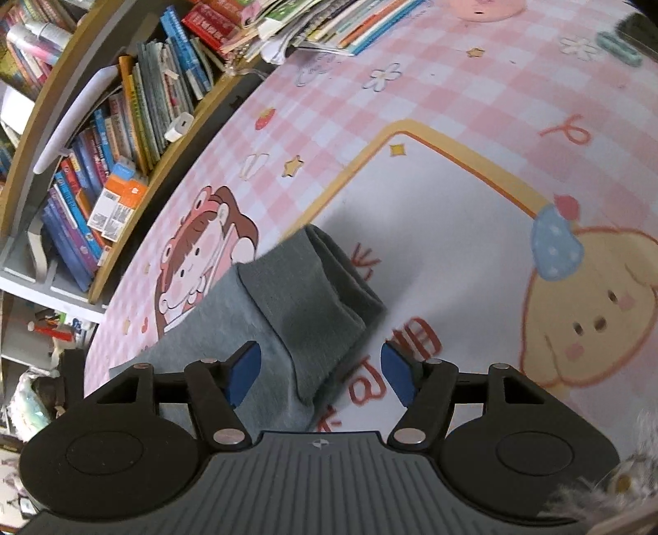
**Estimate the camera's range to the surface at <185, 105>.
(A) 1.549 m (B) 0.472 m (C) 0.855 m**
B

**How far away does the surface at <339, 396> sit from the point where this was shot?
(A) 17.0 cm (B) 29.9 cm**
A

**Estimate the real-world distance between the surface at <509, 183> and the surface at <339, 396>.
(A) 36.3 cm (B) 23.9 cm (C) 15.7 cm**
C

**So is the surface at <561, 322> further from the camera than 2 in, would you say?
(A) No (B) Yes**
B

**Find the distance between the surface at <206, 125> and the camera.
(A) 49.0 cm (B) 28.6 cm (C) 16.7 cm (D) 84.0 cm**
A

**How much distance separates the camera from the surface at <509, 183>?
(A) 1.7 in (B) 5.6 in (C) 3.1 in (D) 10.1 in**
B

